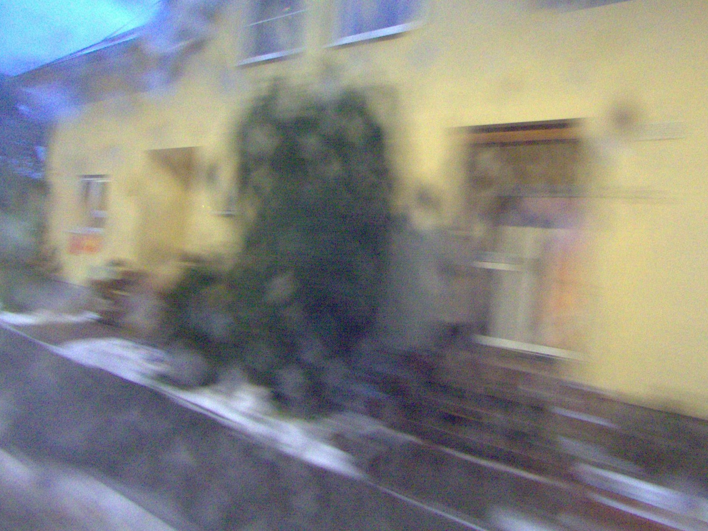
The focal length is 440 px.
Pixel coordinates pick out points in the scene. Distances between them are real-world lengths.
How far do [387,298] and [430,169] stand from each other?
2.03m

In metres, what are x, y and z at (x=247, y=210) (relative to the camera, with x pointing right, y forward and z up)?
(-0.91, 3.83, 0.45)

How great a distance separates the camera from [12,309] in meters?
7.12

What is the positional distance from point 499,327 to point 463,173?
2.01 meters

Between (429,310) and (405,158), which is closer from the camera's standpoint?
(405,158)

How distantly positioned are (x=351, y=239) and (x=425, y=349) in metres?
1.84

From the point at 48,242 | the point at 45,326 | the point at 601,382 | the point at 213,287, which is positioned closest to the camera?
the point at 601,382

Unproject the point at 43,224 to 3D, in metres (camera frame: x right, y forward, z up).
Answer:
(-6.78, 10.00, 0.86)

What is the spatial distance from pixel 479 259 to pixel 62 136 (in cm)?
950

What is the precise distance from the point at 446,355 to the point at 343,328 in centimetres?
180

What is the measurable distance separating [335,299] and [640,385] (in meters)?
2.79

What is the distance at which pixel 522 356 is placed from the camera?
17.6ft

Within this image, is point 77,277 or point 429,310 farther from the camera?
point 77,277

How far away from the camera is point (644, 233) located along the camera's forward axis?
380cm

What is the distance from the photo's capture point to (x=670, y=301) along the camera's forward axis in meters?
3.64

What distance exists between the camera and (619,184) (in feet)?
12.9

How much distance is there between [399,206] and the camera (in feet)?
12.3

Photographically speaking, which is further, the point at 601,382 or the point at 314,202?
the point at 601,382

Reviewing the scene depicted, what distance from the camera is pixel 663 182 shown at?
373cm

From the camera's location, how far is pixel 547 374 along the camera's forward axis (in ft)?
15.5

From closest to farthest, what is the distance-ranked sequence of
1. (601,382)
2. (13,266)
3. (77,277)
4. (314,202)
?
(314,202), (601,382), (13,266), (77,277)

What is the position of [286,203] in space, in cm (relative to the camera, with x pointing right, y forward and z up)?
(-54, 358, 48)

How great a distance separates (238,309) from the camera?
381 cm
